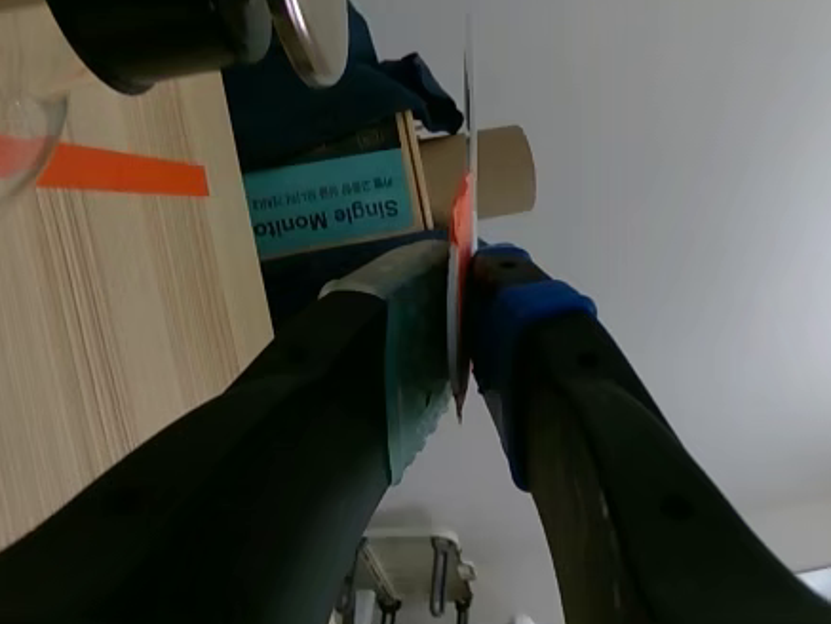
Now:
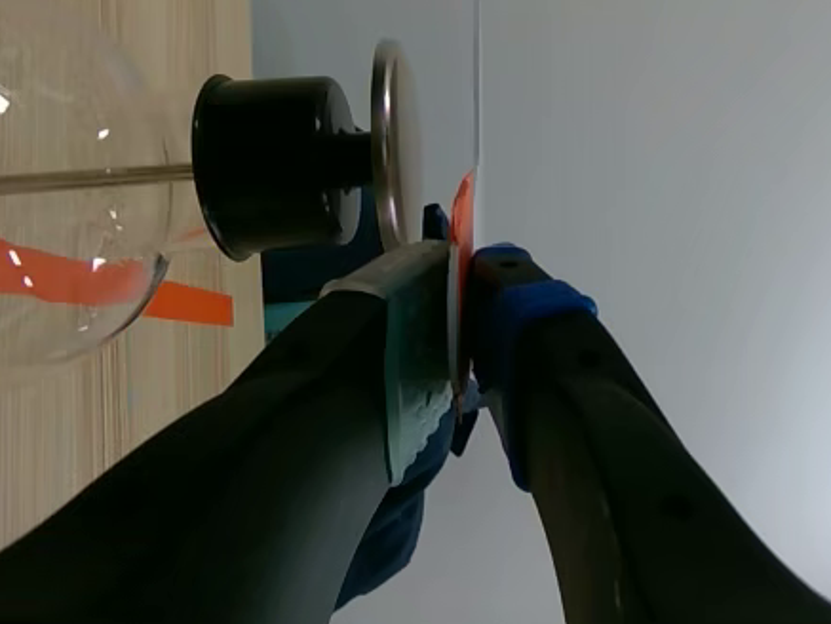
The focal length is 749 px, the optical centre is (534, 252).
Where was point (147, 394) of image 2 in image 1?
[123, 274]
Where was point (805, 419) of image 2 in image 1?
[811, 244]
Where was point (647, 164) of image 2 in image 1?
out of view
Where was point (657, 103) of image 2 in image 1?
out of view
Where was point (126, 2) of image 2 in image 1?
out of view
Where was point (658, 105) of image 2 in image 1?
out of view
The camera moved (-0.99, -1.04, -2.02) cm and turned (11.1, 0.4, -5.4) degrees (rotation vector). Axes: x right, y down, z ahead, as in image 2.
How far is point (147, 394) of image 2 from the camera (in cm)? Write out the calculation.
Match in image 1: (123, 274)
Lens distortion: small
Corrected for the turn = (123, 274) rotated by (-11.1, -0.4, 5.4) degrees = (101, 382)
Parallax in x = 101 - 147 = -46 px
Pixels from centre = 101 - 534 = -433 px
Depth = (focal length · move right - pixels from centre · move ahead) / parallax = (749 · (-0.99) - (-433) · (-2.02)) / (-46) = (-741.51 - 874.66) / (-46) = -1616.17 / (-46) = 35.1 cm
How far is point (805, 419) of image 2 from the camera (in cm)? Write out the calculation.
Match in image 1: (811, 244)
Lens distortion: small
Corrected for the turn = (811, 244) rotated by (-11.1, -0.4, 5.4) degrees = (803, 417)
Parallax in x = 803 - 805 = -2 px, too small to triangulate
Depth by eye ≈ 142.7 cm
